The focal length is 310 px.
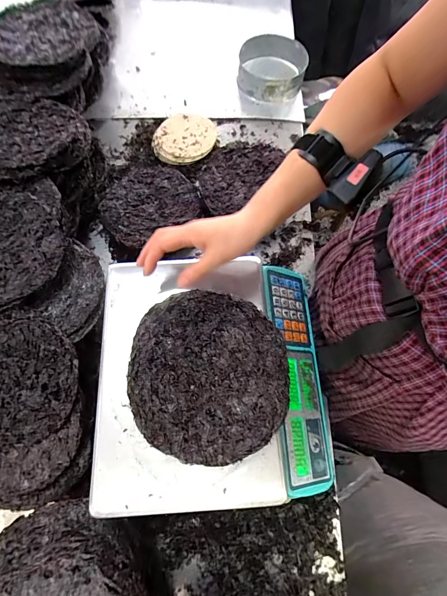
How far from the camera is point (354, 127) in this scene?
1.143ft

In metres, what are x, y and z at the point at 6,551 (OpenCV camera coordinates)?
(-0.269, 0.314, 0.389)

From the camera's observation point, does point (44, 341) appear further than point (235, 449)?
Yes

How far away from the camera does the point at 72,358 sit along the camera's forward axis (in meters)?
0.492

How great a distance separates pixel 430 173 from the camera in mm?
247

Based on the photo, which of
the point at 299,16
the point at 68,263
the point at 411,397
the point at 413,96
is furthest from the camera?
the point at 299,16

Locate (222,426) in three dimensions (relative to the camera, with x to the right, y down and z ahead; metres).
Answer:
(-0.001, 0.154, 0.377)

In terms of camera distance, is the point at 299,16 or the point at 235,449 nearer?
the point at 235,449

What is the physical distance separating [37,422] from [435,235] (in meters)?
0.557

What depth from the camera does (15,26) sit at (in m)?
0.680

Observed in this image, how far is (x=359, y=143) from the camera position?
36.0cm

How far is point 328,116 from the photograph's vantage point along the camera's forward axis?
349mm

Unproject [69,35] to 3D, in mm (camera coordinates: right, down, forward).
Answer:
(-333, -570, 682)

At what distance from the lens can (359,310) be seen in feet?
1.212

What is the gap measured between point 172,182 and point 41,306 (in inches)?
13.86

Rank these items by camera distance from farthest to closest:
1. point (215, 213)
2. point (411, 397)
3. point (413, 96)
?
point (215, 213), point (411, 397), point (413, 96)

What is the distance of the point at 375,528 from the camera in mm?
680

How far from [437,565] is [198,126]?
0.976m

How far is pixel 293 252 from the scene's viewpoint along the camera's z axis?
678mm

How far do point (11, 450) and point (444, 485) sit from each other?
112.1cm

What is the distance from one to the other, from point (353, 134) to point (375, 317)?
0.206m

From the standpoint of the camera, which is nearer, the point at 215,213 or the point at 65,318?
the point at 65,318

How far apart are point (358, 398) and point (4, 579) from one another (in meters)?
0.460
